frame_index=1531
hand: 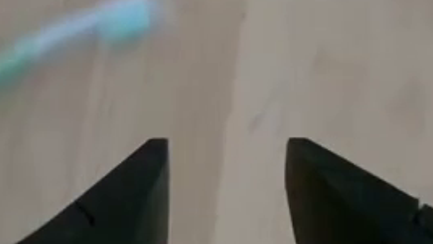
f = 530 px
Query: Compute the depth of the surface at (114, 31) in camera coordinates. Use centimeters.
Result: 25.1 cm
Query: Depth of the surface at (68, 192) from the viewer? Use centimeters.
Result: 22.0 cm
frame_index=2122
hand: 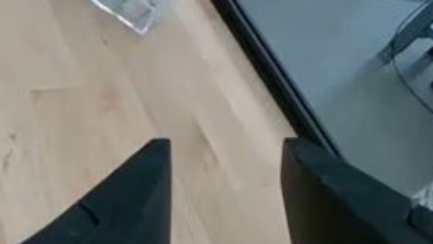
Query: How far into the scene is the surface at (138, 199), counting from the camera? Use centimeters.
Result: 7.7 cm
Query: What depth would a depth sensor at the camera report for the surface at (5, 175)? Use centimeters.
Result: 32.9 cm
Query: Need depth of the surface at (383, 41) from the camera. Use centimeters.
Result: 299.1 cm
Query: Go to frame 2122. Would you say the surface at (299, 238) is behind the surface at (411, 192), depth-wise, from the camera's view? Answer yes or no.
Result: No
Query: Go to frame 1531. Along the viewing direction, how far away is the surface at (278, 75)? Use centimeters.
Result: 28.4 cm
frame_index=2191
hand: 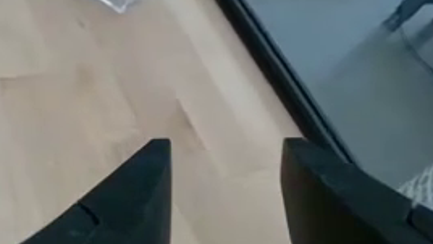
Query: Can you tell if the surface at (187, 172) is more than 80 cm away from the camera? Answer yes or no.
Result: No
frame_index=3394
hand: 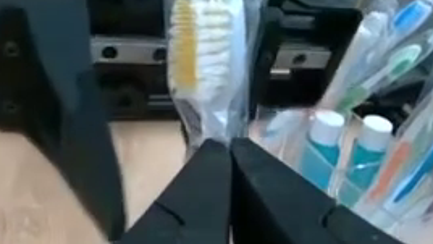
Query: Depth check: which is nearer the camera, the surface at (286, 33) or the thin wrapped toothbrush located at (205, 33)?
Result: The thin wrapped toothbrush located at (205, 33)
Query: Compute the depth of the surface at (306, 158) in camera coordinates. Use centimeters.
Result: 43.6 cm
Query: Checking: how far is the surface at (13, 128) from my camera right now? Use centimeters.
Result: 18.5 cm
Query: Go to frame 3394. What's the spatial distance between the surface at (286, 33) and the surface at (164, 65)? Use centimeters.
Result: 5.1 cm
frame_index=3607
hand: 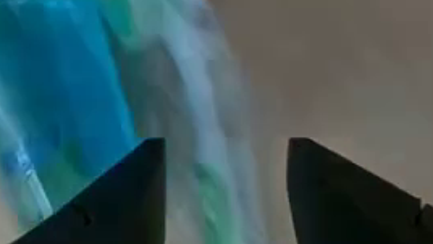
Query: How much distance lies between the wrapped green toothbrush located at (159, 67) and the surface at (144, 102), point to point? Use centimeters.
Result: 1.0 cm
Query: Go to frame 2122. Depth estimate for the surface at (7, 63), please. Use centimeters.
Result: 38.3 cm
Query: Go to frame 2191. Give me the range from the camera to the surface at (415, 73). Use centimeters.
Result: 258.4 cm
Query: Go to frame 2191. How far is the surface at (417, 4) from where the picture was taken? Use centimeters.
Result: 265.2 cm
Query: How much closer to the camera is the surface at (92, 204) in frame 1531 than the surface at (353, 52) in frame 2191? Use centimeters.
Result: 233.9 cm
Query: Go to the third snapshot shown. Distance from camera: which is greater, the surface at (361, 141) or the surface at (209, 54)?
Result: The surface at (361, 141)
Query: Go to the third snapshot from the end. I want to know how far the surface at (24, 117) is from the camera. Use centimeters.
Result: 34.7 cm
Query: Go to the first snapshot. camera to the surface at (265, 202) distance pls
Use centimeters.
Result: 25.6 cm
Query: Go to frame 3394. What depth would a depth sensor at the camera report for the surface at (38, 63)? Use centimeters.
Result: 15.7 cm
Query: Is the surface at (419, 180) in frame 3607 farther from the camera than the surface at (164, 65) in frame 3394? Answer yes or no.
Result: No
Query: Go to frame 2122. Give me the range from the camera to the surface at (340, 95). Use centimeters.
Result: 234.8 cm
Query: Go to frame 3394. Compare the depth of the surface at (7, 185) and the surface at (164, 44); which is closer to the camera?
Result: The surface at (164, 44)
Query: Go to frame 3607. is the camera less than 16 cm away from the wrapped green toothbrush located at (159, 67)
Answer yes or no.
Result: Yes
